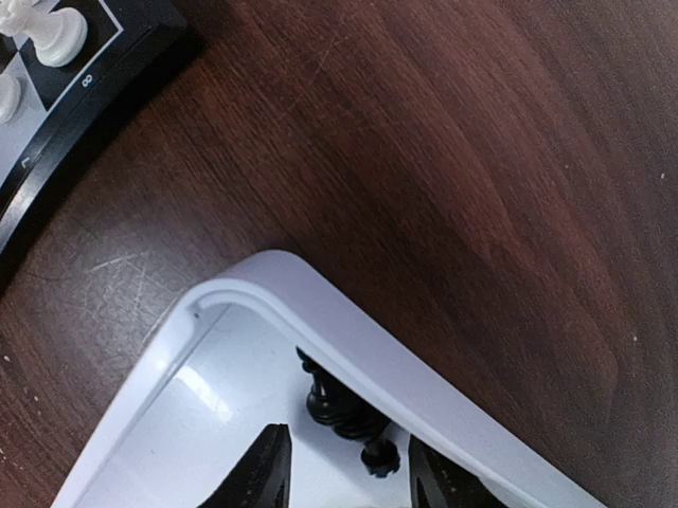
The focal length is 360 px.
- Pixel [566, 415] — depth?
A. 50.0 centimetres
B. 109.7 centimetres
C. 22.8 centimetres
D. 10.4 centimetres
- D
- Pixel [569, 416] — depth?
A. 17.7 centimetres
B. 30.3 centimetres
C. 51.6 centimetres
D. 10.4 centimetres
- D
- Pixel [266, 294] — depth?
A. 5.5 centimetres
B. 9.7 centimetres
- A
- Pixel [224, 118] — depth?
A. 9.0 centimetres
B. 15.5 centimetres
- A
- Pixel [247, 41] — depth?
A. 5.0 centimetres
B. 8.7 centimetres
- B
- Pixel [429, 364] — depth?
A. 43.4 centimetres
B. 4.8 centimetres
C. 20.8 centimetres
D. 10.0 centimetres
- D
